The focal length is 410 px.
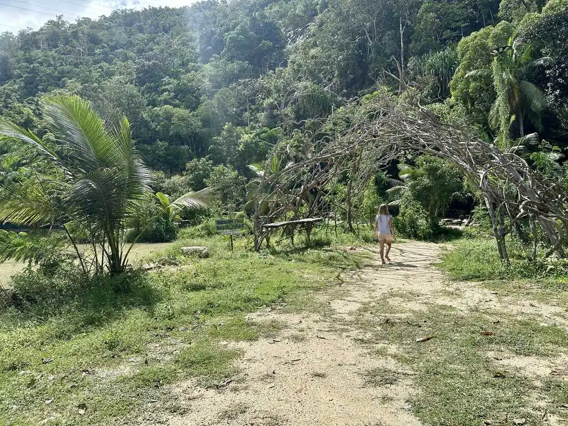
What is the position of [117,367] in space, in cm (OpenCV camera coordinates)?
(-157, 146, 387)

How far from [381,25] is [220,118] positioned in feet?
57.6

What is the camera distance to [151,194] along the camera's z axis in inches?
316

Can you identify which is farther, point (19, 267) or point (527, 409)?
point (19, 267)

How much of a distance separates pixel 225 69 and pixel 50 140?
45329 mm

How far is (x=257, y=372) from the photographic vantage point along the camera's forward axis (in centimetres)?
368

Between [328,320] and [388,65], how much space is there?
32.8 metres

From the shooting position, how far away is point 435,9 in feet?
105

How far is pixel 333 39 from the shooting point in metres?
38.4

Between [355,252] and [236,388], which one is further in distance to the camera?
[355,252]

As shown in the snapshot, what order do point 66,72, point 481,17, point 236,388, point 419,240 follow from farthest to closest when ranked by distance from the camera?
point 66,72 → point 481,17 → point 419,240 → point 236,388

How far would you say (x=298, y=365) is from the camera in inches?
150

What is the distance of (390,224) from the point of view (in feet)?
29.8

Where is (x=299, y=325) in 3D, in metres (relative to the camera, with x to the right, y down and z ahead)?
(0.19, 1.36, 4.96)

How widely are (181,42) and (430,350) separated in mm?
68636

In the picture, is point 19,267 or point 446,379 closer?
point 446,379

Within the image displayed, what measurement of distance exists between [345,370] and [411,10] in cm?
3850

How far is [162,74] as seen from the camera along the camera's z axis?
170 ft

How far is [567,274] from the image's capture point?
6422 millimetres

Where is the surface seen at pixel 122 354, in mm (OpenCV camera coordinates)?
(-1648, 1439, 4184)

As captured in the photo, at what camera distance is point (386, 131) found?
32.8 ft

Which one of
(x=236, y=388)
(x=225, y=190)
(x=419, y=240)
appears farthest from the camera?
(x=225, y=190)

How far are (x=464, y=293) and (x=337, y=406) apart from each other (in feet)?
12.4
